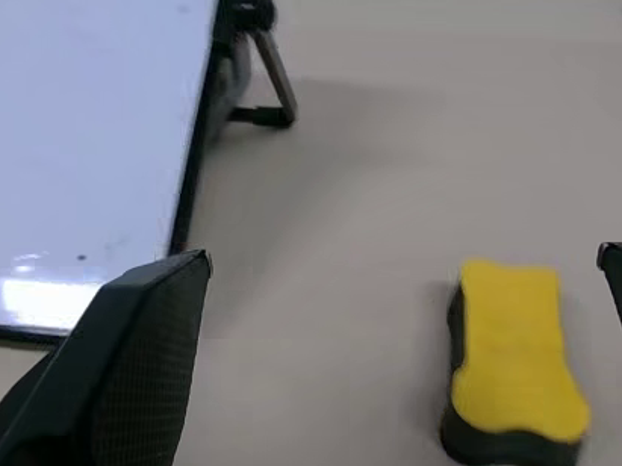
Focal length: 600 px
Operator: Width of the eraser at [516, 368] please.
Robot: 1.4 inches
Operator: I want to know how far the eraser at [516, 368] is from the camera.
Robot: 6.7 inches
